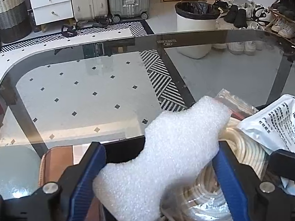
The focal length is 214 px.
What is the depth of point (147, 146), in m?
0.108
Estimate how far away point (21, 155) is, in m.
0.215
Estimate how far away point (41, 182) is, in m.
0.187
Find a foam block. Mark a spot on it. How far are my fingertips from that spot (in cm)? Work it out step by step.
Where the fingertips would meet: at (159, 145), depth ~ 13.1 cm
Foam block: at (166, 165), depth ~ 10.1 cm
Ahead = object depth - fingertip depth = 10.1 - 13.1 = -3.0 cm
Right of the fingertips ~ 0.4 cm
Down from the fingertips ~ 0.2 cm
Distance = sqrt(ahead**2 + right**2 + down**2) = sqrt((-3.0)**2 + 0.4**2 + 0.2**2) = 3.0 cm
